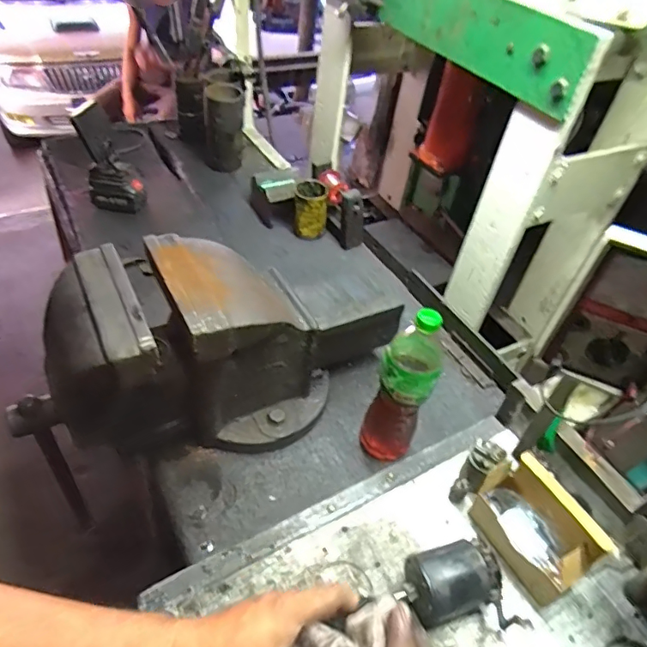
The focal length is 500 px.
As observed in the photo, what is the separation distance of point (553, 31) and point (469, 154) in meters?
0.446

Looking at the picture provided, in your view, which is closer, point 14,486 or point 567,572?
point 567,572

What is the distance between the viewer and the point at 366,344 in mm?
861

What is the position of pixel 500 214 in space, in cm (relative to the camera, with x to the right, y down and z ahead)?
(33.5, -20.7, 95.5)

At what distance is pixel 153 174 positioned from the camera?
4.268 feet

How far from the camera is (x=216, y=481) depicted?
72.4cm

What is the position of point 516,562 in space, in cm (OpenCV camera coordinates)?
(23.6, 29.3, 61.9)

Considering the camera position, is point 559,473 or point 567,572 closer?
point 567,572

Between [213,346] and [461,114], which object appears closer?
[213,346]

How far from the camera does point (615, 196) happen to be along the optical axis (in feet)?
3.409

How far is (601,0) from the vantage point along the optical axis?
860 millimetres

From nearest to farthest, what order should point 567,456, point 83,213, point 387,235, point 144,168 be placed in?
point 567,456 < point 83,213 < point 144,168 < point 387,235

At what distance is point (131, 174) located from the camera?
1.155 meters

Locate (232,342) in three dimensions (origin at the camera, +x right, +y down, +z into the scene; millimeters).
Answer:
(-109, 23, 600)

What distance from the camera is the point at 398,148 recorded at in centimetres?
170.0

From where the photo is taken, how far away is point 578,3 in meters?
0.853

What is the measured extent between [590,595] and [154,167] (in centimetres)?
129.7

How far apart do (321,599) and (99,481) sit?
150.1 centimetres

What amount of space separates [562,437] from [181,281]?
564 mm

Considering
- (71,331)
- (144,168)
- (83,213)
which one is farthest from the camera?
(144,168)

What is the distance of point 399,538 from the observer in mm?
666

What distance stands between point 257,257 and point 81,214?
16.05 inches

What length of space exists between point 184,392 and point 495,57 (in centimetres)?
76.6
